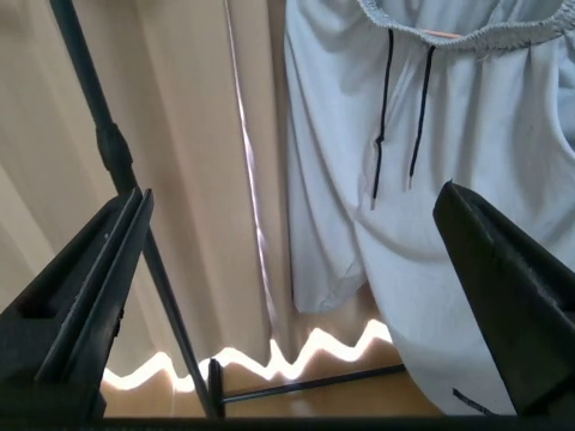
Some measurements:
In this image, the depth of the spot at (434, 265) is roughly 55.4 cm.
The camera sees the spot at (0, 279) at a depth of 73.9 cm.
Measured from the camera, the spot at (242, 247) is 76.0 cm away.
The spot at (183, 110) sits 57.8 cm from the camera.
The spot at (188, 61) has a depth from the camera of 52.5 cm.
